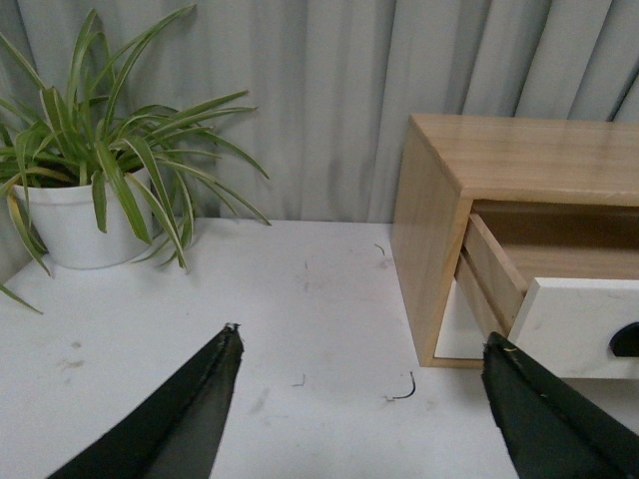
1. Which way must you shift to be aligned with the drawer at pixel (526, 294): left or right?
Right
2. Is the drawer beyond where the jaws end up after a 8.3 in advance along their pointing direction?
Nope
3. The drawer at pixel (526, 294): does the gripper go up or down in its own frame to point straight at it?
Down
